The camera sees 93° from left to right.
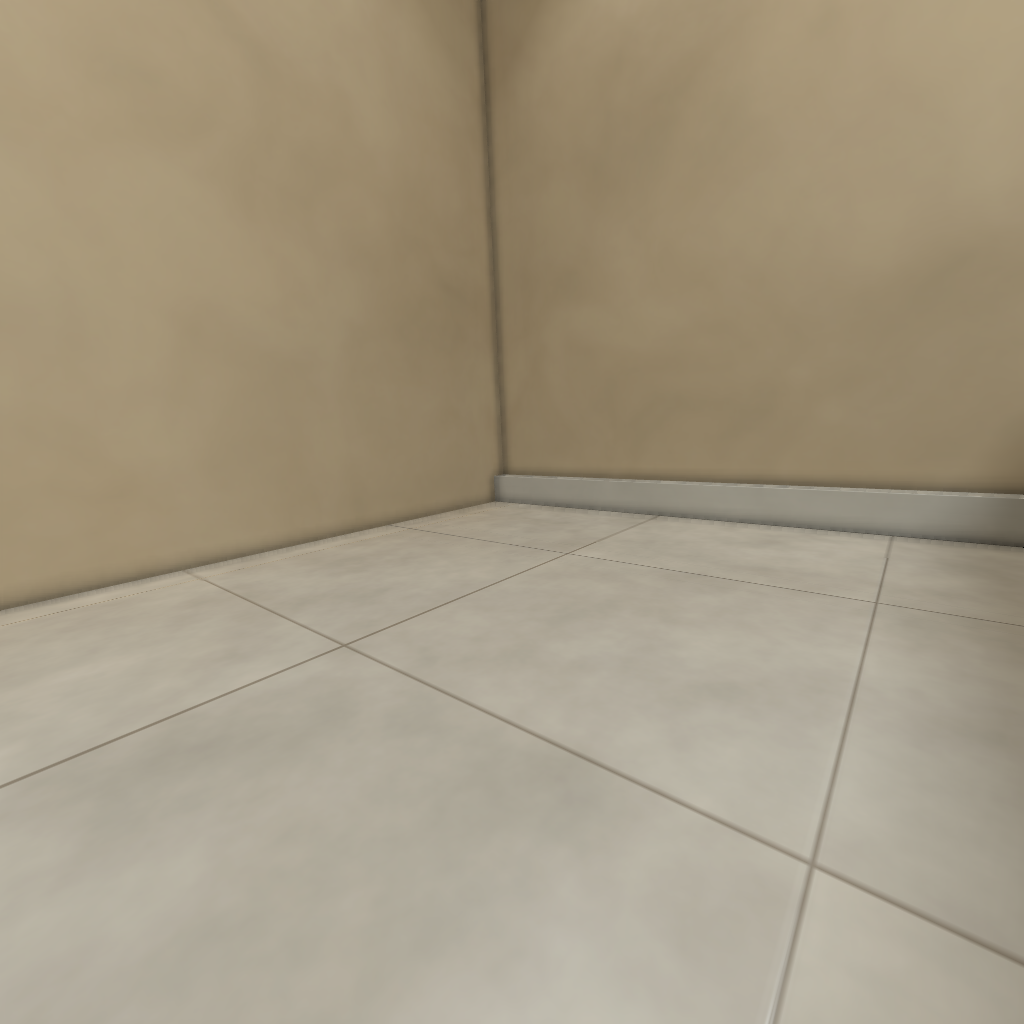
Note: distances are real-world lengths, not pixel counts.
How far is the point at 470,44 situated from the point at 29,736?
1.920 meters

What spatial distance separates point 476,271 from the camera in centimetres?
153.9

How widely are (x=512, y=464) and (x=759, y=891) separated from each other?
57.89 inches

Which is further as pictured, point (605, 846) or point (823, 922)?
point (605, 846)

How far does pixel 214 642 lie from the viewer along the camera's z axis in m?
0.626

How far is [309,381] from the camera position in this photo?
1152 mm

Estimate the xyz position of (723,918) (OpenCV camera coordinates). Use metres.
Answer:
(0.111, 0.213, 0.253)

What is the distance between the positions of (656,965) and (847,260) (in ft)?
4.083

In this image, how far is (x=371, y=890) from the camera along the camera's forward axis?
27.8cm

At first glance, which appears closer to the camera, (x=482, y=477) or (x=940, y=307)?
(x=940, y=307)

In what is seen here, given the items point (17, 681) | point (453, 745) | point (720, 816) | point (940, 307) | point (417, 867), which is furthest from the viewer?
point (940, 307)

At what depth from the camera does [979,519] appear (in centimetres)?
90.5

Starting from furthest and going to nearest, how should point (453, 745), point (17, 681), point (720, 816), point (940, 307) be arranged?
1. point (940, 307)
2. point (17, 681)
3. point (453, 745)
4. point (720, 816)

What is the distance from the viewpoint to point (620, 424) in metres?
1.397

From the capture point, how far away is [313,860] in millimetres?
299

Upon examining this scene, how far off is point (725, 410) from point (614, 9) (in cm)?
105.3

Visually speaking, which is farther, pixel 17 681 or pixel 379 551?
pixel 379 551

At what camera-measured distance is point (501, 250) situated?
61.58 inches

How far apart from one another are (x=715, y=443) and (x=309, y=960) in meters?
1.239

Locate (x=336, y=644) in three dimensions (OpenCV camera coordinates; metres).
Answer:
(-0.219, 0.166, 0.604)

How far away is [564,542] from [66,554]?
3.023 feet

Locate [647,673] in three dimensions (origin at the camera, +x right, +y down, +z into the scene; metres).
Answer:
(0.140, 0.167, 0.501)

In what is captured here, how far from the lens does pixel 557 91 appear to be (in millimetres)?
1354
